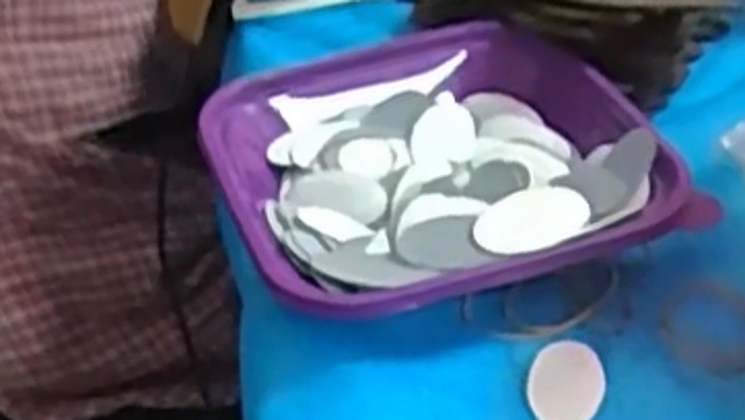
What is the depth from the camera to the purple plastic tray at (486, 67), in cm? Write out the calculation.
Edges: (236, 223), (647, 115)
True size parallel to the image plane ≈ 19.3 cm
Apparent size = √((647 - 236)² + (223 - 115)²) = 425 px
Focal length ≈ 1170 px
Distance from the camera = focal length · true size / apparent size = 1170 · 19.3 / 425 = 53.1 cm
